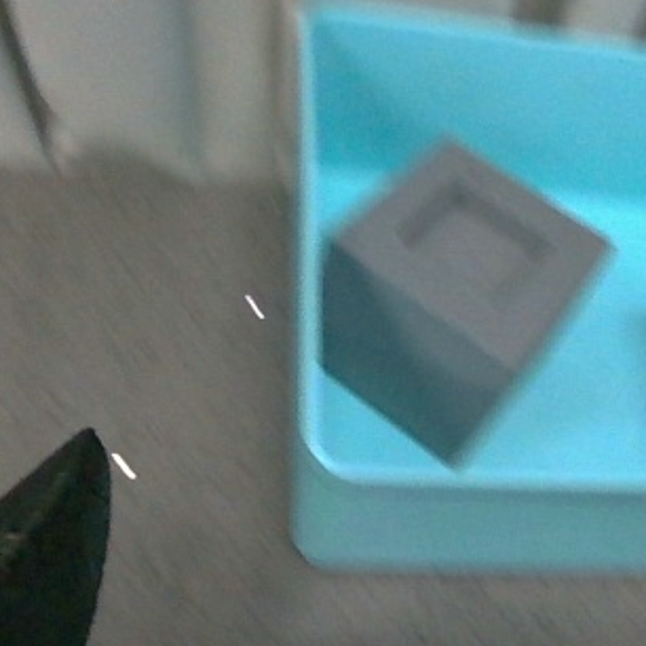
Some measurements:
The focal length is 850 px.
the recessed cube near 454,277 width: 8.7cm.
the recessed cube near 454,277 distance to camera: 32.8cm.
